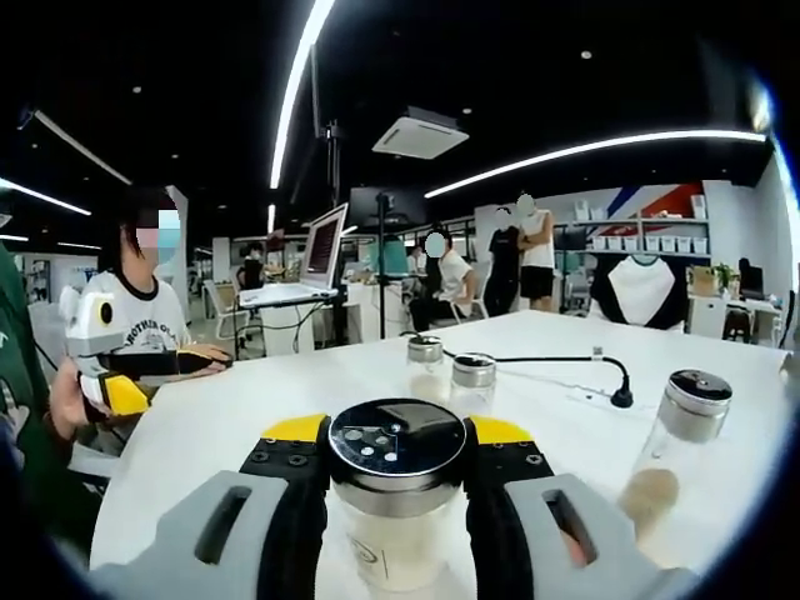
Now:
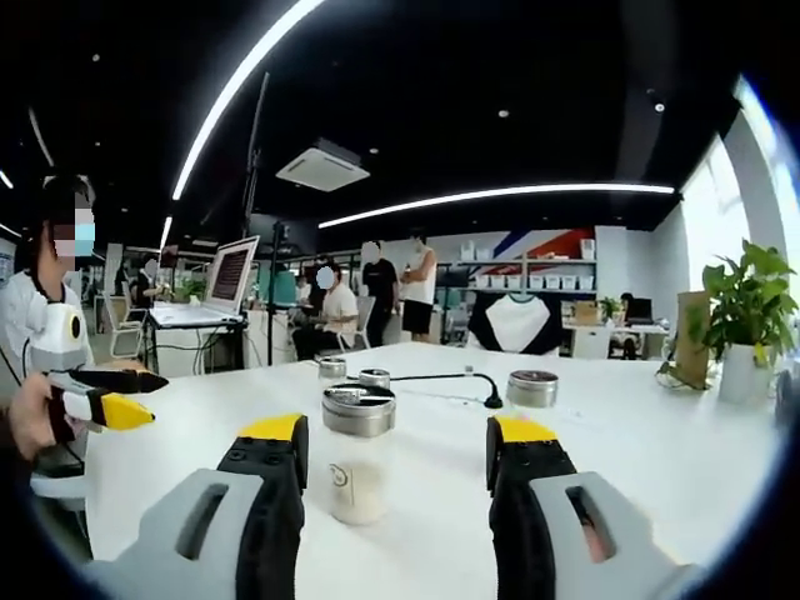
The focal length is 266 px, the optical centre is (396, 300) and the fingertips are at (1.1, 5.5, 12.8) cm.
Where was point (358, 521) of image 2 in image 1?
[396, 590]
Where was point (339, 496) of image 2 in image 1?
[370, 571]
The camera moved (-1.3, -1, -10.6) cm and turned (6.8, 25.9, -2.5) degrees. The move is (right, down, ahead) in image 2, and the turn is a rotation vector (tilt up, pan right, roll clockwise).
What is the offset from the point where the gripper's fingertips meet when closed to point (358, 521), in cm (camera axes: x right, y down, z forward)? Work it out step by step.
Same point in image 1: (396, 590)
Lens distortion: too large to triangulate
Depth by eye ≈ 15.8 cm
Right of the camera ≈ -3.1 cm
Down from the camera ≈ 18.0 cm
From the fingertips = (right, down, depth) − fingertips = (-3.1, 18.0, 15.8) − (1.1, 5.5, 12.8) = (-4.2, 12.5, 3.0) cm
If I closed now, would that point be between the fingertips? no
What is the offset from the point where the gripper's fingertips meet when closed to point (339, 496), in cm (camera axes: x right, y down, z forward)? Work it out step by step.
Same point in image 1: (370, 571)
Lens distortion: too large to triangulate
Depth by eye ≈ 16.1 cm
Right of the camera ≈ -4.5 cm
Down from the camera ≈ 15.3 cm
From the fingertips = (right, down, depth) − fingertips = (-4.5, 15.3, 16.1) − (1.1, 5.5, 12.8) = (-5.6, 9.8, 3.3) cm
If I closed now, would that point be between the fingertips? no
